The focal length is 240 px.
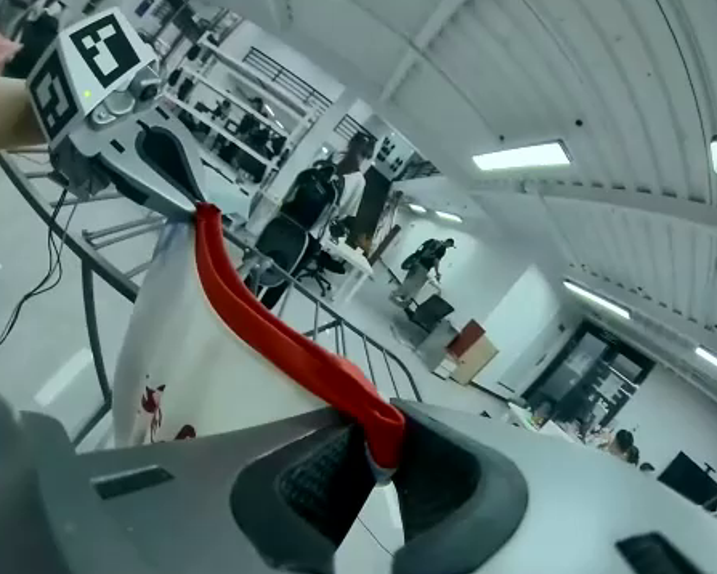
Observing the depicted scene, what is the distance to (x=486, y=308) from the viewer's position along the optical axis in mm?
3687

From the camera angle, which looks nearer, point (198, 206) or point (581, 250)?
point (198, 206)

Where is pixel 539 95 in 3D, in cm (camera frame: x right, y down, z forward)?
(138.4, -153.6, 127.5)

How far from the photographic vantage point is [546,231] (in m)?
3.062

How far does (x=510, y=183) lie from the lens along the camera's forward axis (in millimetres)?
2746

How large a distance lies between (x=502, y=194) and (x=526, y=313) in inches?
87.16

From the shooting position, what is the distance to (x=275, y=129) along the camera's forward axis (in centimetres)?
266.1

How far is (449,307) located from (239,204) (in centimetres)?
313.8

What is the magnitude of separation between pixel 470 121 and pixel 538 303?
3.291 meters

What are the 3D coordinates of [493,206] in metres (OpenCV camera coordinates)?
(2.385, -1.465, 3.786)

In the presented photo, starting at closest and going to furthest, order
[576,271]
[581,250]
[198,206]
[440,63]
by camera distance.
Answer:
1. [198,206]
2. [440,63]
3. [581,250]
4. [576,271]

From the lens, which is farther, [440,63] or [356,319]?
[356,319]

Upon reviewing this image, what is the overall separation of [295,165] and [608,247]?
14.526ft

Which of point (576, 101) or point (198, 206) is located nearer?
point (198, 206)

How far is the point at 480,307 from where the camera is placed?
382.4 cm

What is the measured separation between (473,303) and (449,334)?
2.546 feet

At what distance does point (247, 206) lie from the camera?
2.349m

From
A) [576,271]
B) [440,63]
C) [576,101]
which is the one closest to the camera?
[576,101]

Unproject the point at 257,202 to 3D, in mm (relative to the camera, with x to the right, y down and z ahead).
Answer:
(-1533, -1247, 3442)

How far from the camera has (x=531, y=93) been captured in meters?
1.325

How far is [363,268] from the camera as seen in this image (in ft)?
9.091

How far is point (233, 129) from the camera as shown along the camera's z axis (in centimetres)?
270.9

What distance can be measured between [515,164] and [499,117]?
24.05 inches
